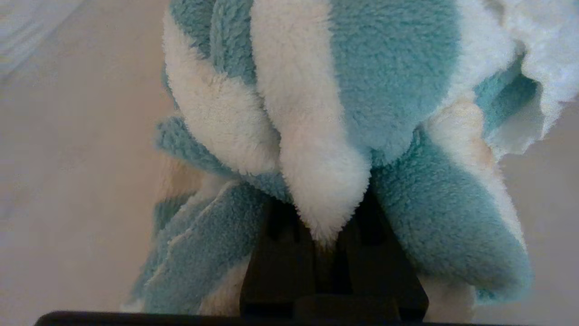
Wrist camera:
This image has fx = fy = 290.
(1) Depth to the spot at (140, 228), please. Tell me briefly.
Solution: About 20.4 cm from the camera.
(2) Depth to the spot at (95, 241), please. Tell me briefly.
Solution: About 21.5 cm from the camera.
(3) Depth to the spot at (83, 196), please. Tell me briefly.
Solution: About 23.4 cm from the camera.
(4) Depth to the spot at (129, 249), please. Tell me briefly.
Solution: About 20.1 cm from the camera.
